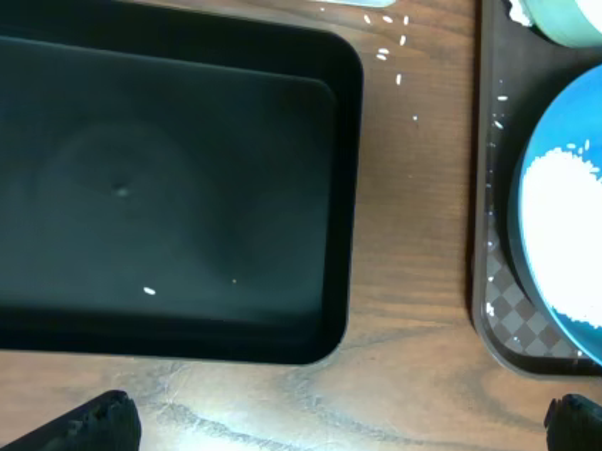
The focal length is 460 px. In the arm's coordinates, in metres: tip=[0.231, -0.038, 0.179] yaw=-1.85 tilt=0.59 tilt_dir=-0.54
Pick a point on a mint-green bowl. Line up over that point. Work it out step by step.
Mint-green bowl: at (584, 23)
Spot straight below the gripper: (288, 349)
Offset right in the picture ≈ 0.165 m
Offset up in the picture ≈ 0.193 m
Picture right, in the arm's axes = (cos(yaw), sin(yaw)) = (cos(-1.85), sin(-1.85)) = (-0.276, -0.961)
Picture up, in the arm's axes = (-sin(yaw), cos(yaw)) = (0.961, -0.276)
Move = offset right × picture right + offset up × picture up = 0.165 × (-0.276, -0.961) + 0.193 × (0.961, -0.276) = (0.140, -0.212) m
New position = tip + move = (0.231, -0.038) + (0.140, -0.212) = (0.371, -0.250) m
Length of the move = √(0.140² + (-0.212)²) = 0.254 m
Lined up before moving (within 0.02 m)? 0.254 ≥ 0.02, so no
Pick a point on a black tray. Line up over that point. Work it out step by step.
Black tray: at (121, 135)
Spot straight below the gripper: (288, 349)
Offset right in the picture ≈ -0.101 m
Offset up in the picture ≈ 0.123 m
Picture right, in the arm's axes = (cos(yaw), sin(yaw)) = (cos(-1.85), sin(-1.85)) = (-0.276, -0.961)
Picture up, in the arm's axes = (-sin(yaw), cos(yaw)) = (0.961, -0.276)
Move = offset right × picture right + offset up × picture up = -0.101 × (-0.276, -0.961) + 0.123 × (0.961, -0.276) = (0.146, 0.063) m
New position = tip + move = (0.231, -0.038) + (0.146, 0.063) = (0.377, 0.025) m
Length of the move = √(0.146² + 0.063²) = 0.159 m
Lined up before moving (within 0.02 m)? 0.159 ≥ 0.02, so no
